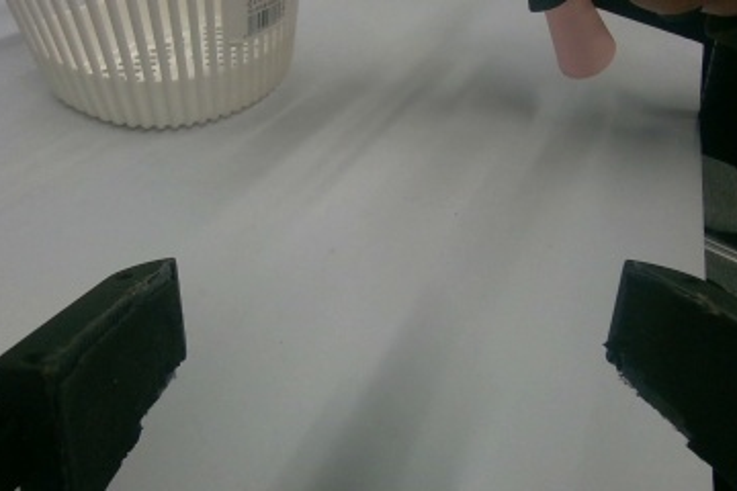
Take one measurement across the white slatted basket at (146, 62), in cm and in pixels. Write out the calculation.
True size ≈ 13.0 cm
Edges: (37, 64), (287, 64)
Size in the image = 287 − 37 = 250 px
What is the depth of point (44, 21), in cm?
19.3
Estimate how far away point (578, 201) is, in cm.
25.9
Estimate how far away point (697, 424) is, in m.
0.069
